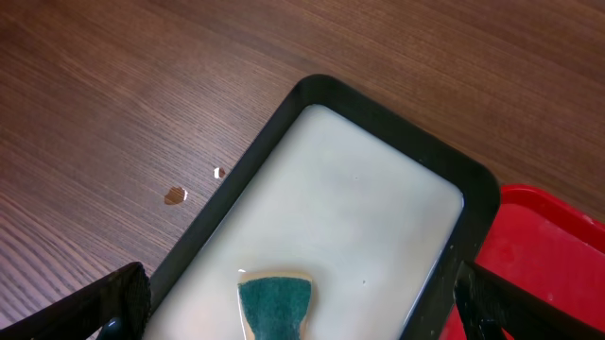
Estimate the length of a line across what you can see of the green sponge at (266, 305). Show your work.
Physical span ≈ 5.5 cm
Endpoints: (239, 305), (309, 305)
Span in pixels = 309 − 239 = 70 px
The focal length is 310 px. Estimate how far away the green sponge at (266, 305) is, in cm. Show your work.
Distance from the camera = focal length × physical span ÷ span in pixels = 310 × 5.5 ÷ 70 = 24.4 cm
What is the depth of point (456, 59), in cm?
32.0
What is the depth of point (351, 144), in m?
0.283
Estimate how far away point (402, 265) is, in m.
0.255
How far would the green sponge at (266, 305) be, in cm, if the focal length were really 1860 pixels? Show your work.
Distance from the camera = focal length × physical span ÷ span in pixels = 1860 × 5.5 ÷ 70 = 146.1 cm
